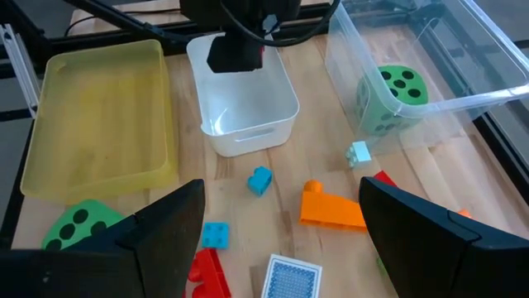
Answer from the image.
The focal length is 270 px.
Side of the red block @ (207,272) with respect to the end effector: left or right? left
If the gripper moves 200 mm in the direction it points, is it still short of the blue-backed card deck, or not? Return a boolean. false
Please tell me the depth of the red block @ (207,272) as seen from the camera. 318 mm
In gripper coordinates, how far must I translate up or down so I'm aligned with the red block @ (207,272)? down: 195 mm
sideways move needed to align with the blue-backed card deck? right: 26 mm
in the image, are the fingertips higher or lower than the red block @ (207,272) higher
